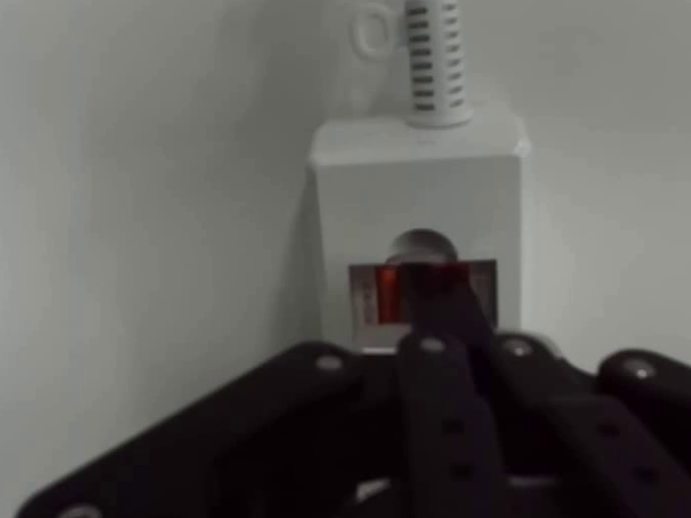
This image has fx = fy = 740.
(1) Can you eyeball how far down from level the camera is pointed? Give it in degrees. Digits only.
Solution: 66
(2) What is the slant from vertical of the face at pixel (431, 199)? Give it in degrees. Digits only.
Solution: 89
